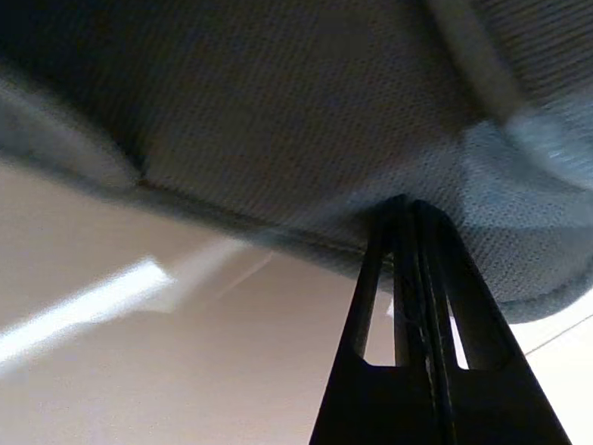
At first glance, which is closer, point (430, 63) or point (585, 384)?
point (430, 63)

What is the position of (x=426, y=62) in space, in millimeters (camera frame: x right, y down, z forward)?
(41, -50, 149)

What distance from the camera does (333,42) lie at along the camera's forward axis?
14.9 centimetres

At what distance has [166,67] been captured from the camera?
0.152 metres

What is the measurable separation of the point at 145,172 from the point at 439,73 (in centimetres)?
9.7

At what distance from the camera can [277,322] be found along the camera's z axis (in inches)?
7.12

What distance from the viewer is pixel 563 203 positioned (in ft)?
0.518

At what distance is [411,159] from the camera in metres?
0.155

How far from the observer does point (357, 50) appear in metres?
0.150

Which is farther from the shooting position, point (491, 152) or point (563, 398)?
point (563, 398)

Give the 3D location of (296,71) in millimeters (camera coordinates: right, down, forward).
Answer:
(1, -46, 152)

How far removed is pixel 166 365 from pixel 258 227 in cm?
6.3

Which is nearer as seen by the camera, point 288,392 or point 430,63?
point 430,63

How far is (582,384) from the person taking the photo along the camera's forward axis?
0.616 feet

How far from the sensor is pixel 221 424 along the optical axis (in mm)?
185

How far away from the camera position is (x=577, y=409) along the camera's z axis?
0.189 meters

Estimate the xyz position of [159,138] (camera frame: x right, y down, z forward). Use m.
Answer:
(-0.041, -0.026, 0.157)

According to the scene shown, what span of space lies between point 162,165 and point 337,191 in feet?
0.180

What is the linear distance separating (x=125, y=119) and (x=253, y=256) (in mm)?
60

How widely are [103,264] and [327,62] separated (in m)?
0.102

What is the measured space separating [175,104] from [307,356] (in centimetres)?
9.8
